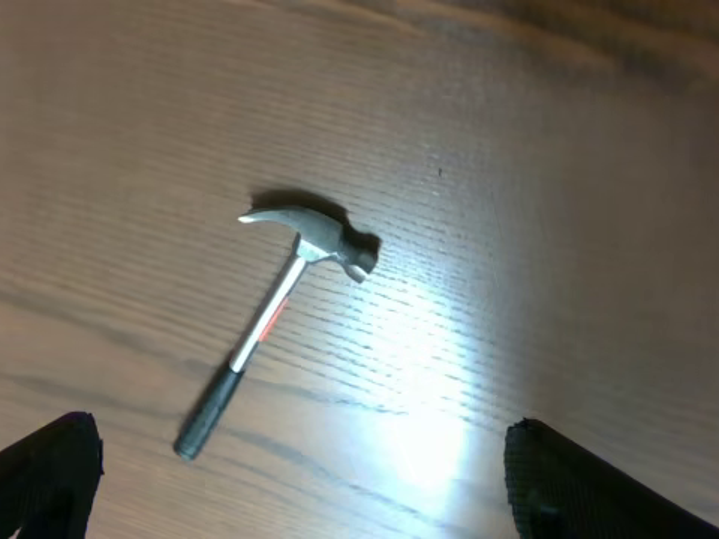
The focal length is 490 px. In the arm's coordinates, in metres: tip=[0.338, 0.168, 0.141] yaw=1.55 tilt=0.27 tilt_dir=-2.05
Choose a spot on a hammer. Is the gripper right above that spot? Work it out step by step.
Hammer: at (325, 241)
Spot straight below the gripper: (378, 239)
Error right in the image ~ -0.024 m
Error up in the image ~ 0.001 m
Image right, in the arm's axes = (cos(yaw), sin(yaw)) = (cos(1.55), sin(1.55)) = (0.021, 1.000)
Image up, in the arm's axes = (-sin(yaw), cos(yaw)) = (-1.000, 0.021)
Move = error right * image right + error up * image up = -0.024 * (0.021, 1.000) + 0.001 * (-1.000, 0.021) = (-0.002, -0.024) m
New position = tip + move = (0.338, 0.168) + (-0.002, -0.024) = (0.336, 0.144) m
Distance to move = sqrt((-0.002)**2 + (-0.024)**2) = 0.024 m
Lined up (within 0.02 m)? 0.024 >= 0.02, so no
